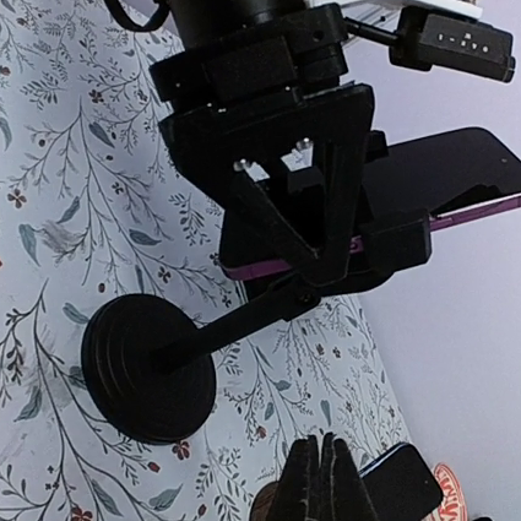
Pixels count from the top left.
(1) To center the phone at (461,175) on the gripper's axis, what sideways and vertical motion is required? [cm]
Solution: Right: 6.6 centimeters, up: 3.7 centimeters.
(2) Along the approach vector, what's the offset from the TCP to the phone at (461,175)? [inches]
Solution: 4.5 inches.
